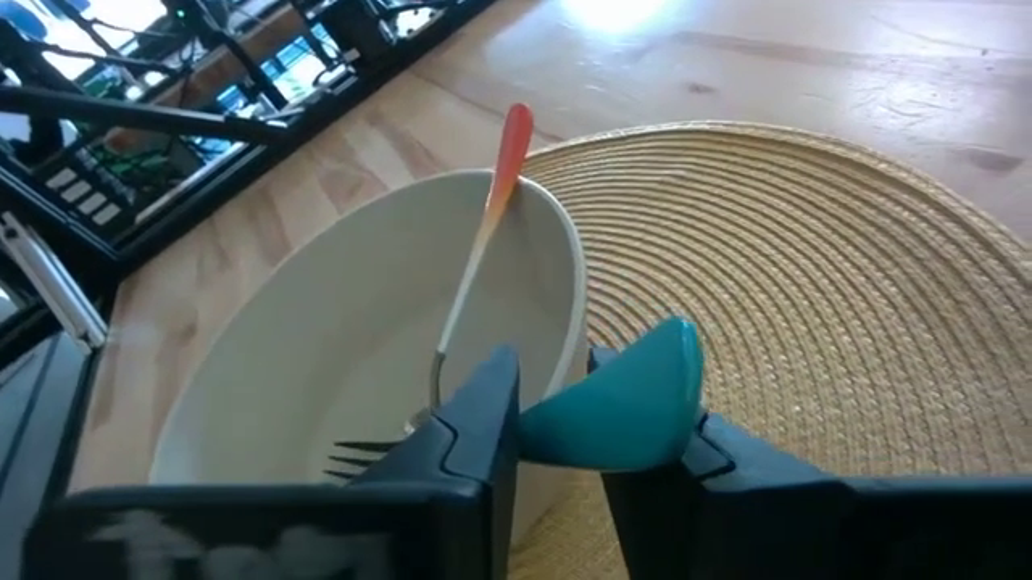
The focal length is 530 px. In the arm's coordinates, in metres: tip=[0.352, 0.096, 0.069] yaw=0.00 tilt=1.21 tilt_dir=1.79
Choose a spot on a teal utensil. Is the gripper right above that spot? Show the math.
Teal utensil: at (621, 401)
Going straight down, the gripper lands at: (677, 512)
Error right in the picture ~ 0.019 m (as if seen from straight overhead; perspective puts the point's pixel left of the landing spot)
Error up in the picture ~ -0.025 m (as if seen from straight overhead; perspective puts the point's pixel above the landing spot)
Picture right, in the arm's axes = (cos(yaw), sin(yaw)) = (cos(0.00), sin(0.00)) = (1.000, 0.000)
Picture up, in the arm's axes = (-sin(yaw), cos(yaw)) = (0.000, 1.000)
Move = error right * picture right + error up * picture up = 0.019 * (1.000, 0.000) + (-0.025) * (0.000, 1.000) = (0.019, -0.025) m
Target = tip + move = (0.352, 0.096) + (0.019, -0.025) = (0.371, 0.071) m
Length of the move = sqrt(0.019**2 + (-0.025)**2) = 0.031 m
Lined up (within 0.02 m)? 0.031 >= 0.02, so no
